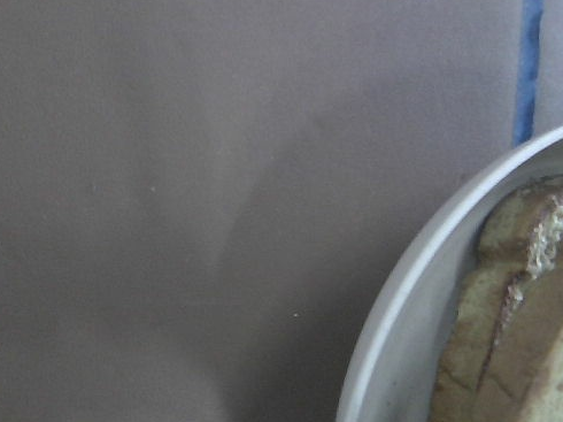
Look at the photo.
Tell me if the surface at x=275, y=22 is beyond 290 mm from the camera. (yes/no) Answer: no
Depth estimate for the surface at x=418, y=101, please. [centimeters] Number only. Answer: 19.1
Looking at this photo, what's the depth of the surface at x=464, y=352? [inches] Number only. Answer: 6.3
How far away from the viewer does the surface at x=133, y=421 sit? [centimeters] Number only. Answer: 17.1
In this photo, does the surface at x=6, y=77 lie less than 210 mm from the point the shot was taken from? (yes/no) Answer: yes
